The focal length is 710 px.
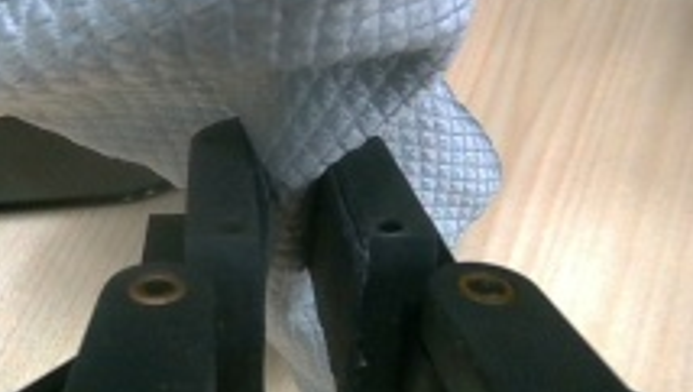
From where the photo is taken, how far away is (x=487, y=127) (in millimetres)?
195

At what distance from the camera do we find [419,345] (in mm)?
75

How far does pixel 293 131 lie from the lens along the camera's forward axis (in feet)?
0.292

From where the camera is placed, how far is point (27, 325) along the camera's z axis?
5.79 inches

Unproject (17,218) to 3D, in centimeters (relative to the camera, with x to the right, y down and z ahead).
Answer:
(-7.5, 0.6, 15.1)

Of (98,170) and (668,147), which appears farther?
(668,147)

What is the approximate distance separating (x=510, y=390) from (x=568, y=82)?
161 mm

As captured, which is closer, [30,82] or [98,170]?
[30,82]

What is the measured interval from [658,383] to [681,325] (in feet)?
0.055

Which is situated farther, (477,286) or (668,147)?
(668,147)

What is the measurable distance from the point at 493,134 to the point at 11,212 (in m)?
0.124

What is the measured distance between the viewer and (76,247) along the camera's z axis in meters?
0.154

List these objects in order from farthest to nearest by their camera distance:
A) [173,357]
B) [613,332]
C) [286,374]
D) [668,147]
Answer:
[668,147]
[613,332]
[286,374]
[173,357]

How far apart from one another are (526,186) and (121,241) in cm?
10.5

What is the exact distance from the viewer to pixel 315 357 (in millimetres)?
110

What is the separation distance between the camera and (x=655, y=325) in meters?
0.196

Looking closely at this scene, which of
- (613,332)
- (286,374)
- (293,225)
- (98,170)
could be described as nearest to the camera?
(293,225)

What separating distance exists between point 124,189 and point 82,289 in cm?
2.4

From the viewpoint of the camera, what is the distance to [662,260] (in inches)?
7.92

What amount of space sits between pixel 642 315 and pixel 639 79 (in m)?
0.067

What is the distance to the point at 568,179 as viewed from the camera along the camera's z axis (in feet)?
0.652

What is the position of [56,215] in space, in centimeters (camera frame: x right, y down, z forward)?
(-6.7, 0.5, 15.4)

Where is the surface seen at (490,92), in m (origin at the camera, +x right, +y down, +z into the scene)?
(0.038, -0.028, 0.198)
